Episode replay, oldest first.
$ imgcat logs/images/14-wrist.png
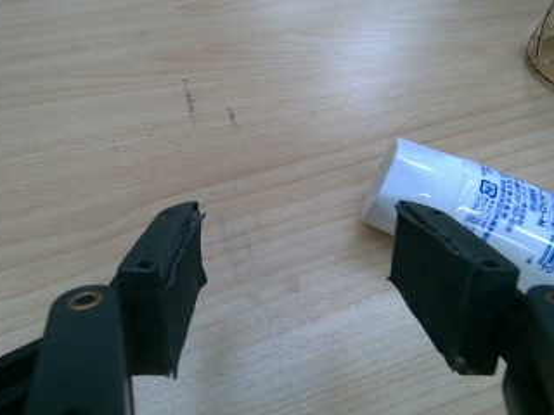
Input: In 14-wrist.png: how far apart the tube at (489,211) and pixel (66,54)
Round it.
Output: 25 cm
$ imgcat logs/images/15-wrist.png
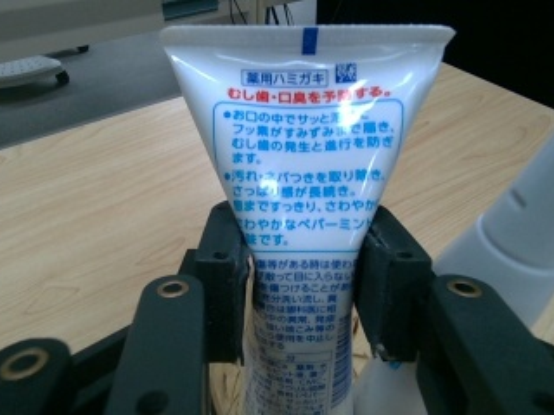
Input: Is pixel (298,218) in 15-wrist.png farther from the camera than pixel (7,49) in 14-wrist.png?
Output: no
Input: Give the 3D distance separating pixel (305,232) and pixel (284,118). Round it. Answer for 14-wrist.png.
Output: 7 cm
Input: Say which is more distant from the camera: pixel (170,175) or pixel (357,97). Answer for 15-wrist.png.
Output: pixel (170,175)
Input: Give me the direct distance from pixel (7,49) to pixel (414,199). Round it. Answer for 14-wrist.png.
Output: 26 cm
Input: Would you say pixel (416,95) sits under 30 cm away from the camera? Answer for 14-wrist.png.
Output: yes
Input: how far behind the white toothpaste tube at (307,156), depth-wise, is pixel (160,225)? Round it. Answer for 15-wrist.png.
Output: 19 cm
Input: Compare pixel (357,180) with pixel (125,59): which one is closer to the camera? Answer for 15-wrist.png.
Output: pixel (357,180)
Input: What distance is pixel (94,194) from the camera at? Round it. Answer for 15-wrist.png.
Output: 29 cm
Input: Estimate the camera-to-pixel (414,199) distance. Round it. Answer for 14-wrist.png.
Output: 14 cm
